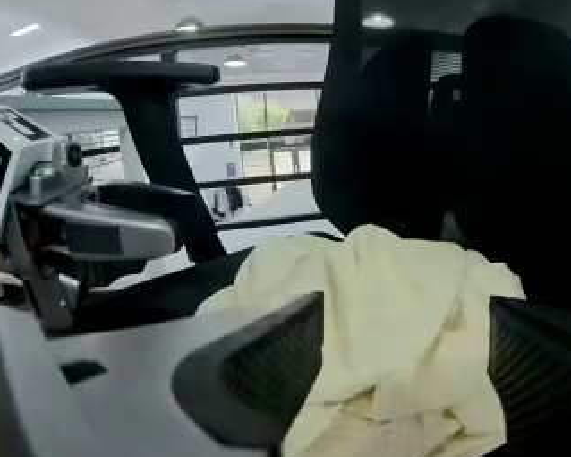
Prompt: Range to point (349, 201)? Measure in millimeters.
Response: Close to 389 millimeters.

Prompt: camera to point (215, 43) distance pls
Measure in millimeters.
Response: About 916 millimeters from the camera.

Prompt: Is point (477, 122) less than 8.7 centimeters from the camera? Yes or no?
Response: no

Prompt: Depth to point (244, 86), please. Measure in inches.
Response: Around 38.8 inches.

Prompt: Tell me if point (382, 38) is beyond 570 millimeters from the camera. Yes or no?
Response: no

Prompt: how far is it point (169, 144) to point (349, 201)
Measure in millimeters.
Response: 266 millimeters

